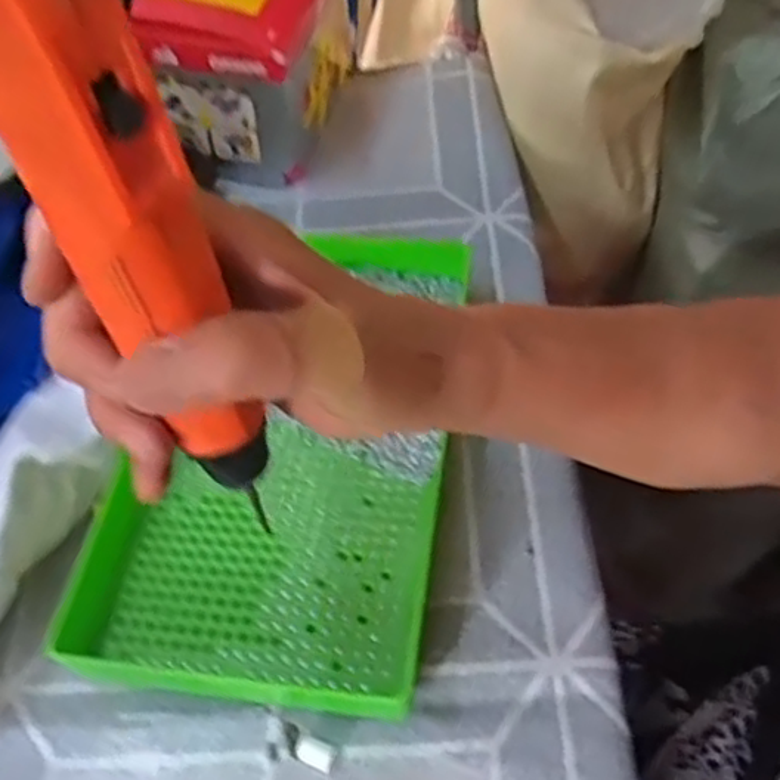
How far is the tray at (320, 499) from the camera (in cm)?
39.6
